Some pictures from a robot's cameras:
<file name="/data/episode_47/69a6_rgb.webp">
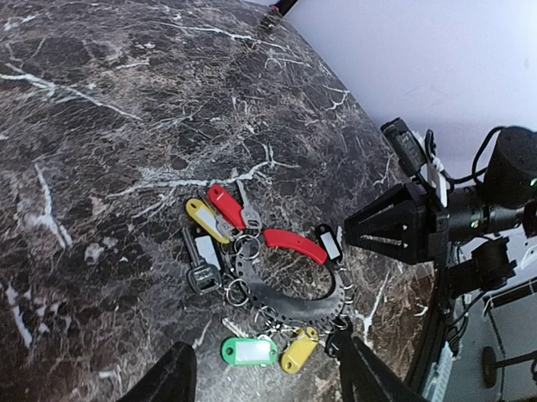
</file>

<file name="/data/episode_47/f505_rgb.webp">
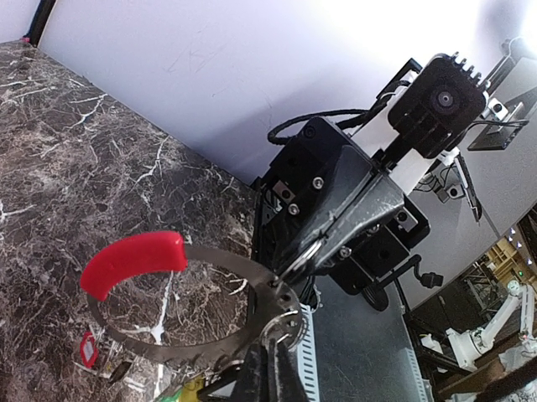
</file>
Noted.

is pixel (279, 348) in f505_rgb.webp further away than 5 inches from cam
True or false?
false
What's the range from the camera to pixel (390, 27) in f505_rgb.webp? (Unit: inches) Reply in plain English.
20.0 inches from the camera.
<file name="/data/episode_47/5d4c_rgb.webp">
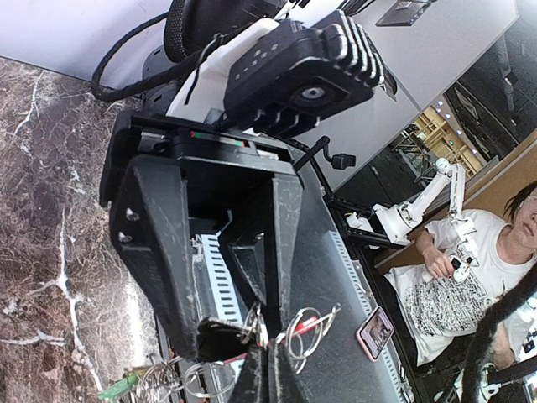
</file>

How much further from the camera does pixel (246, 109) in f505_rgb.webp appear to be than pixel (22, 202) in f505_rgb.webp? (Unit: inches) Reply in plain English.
by 14.7 inches
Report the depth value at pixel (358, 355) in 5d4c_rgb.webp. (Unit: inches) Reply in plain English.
Somewhere near 19.0 inches.
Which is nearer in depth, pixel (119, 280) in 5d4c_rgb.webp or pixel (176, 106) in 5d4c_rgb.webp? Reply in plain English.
The nearer one is pixel (176, 106) in 5d4c_rgb.webp.
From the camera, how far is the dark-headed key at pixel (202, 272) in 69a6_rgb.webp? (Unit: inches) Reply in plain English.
Depth: 8.4 inches.
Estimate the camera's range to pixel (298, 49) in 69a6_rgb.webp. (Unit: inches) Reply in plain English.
About 21.7 inches.
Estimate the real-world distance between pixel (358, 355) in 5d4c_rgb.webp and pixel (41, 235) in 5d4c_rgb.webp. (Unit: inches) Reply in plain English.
Somewhere around 21.9 inches.
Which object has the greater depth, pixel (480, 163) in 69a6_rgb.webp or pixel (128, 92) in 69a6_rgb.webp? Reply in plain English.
The farther one is pixel (480, 163) in 69a6_rgb.webp.
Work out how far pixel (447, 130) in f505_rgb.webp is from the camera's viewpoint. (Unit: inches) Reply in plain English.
Estimated at 4.7 inches.
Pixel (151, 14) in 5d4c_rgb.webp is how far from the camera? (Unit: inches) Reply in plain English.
I'd say 18.5 inches.
